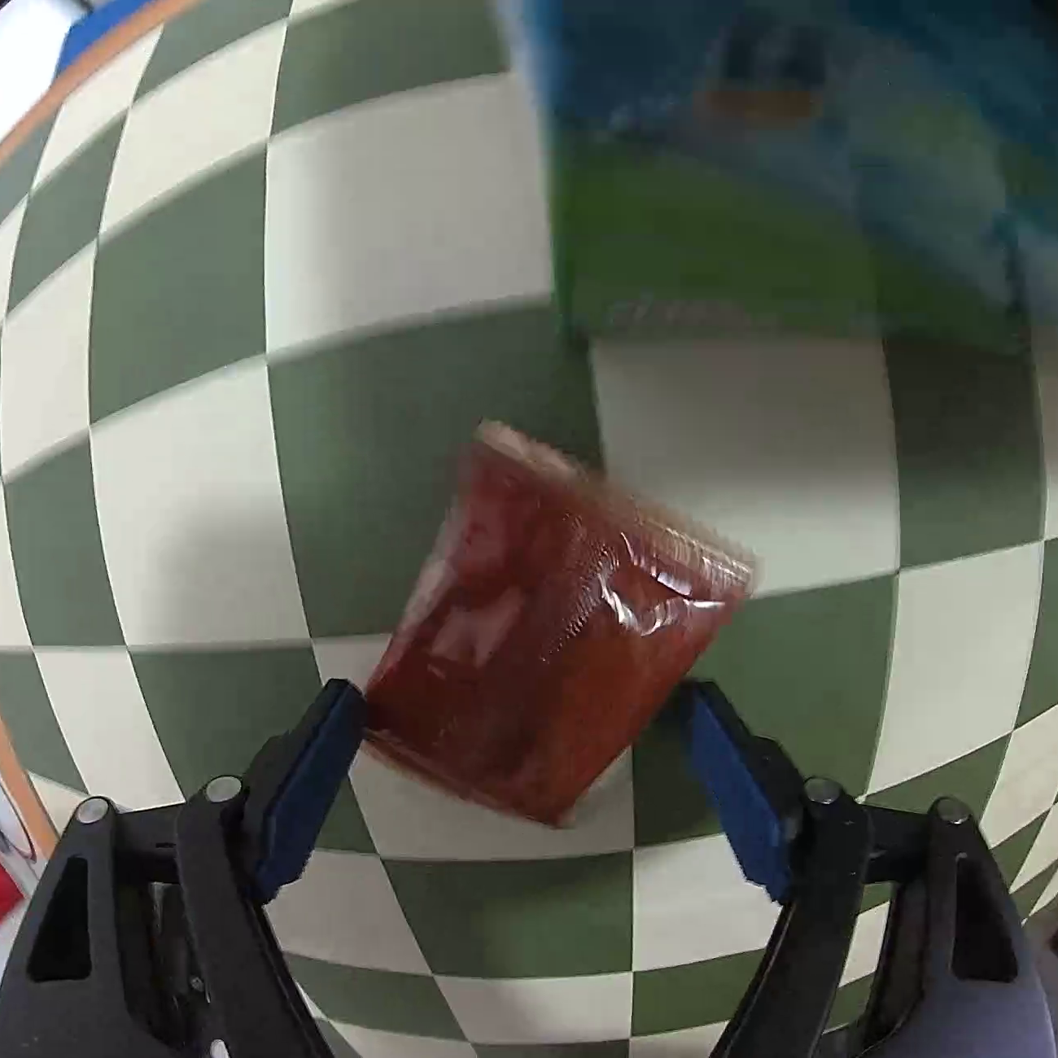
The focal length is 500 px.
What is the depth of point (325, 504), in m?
0.111
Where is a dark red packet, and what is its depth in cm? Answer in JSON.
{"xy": [561, 604], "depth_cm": 9.6}
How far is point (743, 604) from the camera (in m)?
0.111
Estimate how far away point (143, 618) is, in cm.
12.1
